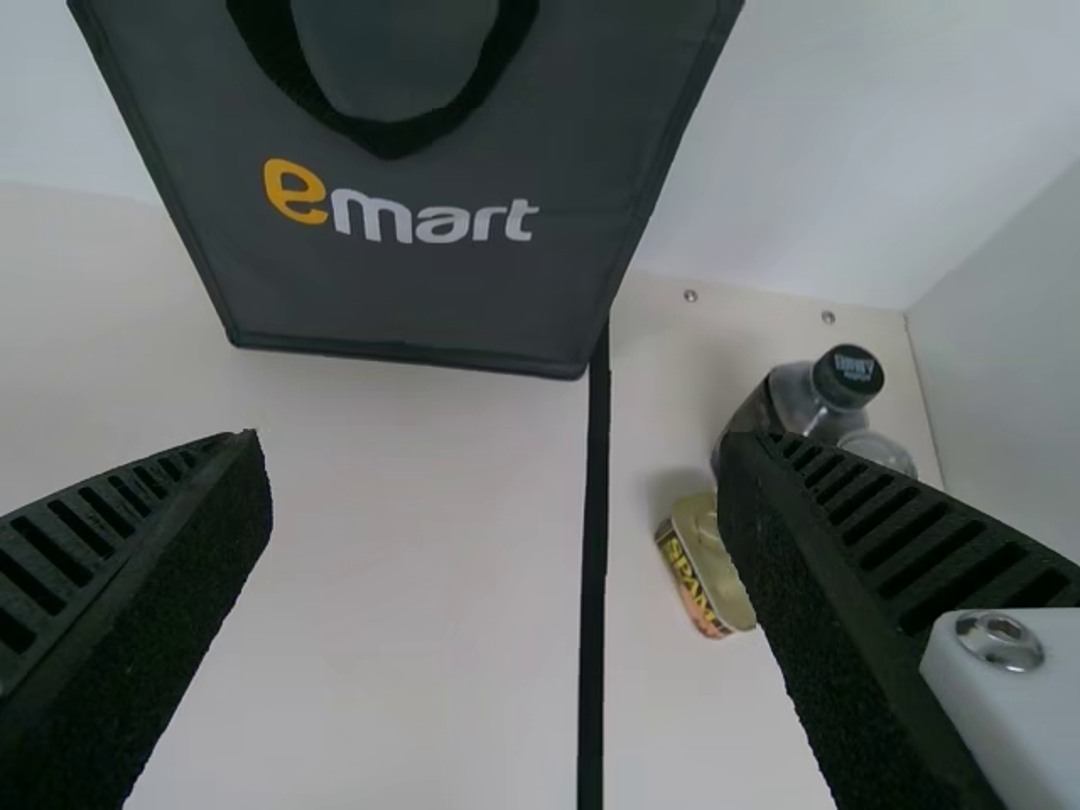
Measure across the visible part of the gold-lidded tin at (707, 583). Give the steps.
Real size: about 9.9 cm
Opposite edges: (679, 499), (725, 637)
Size in the image = sqrt((725 - 679)^2 + (637 - 499)^2) = 145 px
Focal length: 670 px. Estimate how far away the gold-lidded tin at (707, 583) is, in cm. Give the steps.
Depth = focal length * real size / size in the image = 670 * 9.9 / 145 = 45.7 cm
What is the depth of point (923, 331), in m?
0.63
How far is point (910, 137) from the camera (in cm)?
48.9
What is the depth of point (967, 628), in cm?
6.1
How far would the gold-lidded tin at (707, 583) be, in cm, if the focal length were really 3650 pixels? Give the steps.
Depth = focal length * real size / size in the image = 3650 * 9.9 / 145 = 249.2 cm
